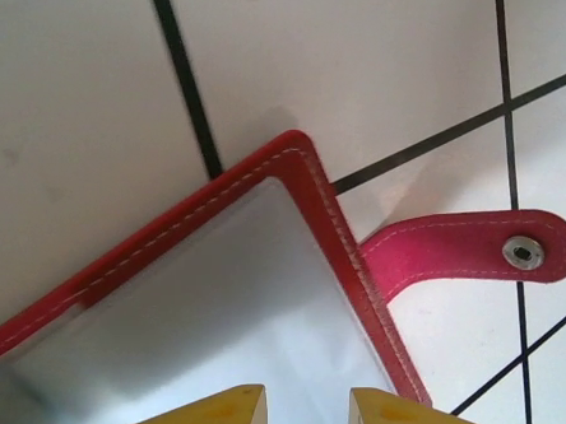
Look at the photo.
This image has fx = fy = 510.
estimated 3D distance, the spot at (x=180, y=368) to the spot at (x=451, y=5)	11.7 centimetres
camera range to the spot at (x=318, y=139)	12.3 centimetres
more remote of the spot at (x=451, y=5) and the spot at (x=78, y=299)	the spot at (x=451, y=5)
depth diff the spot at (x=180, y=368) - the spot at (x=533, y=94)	-5.5 centimetres
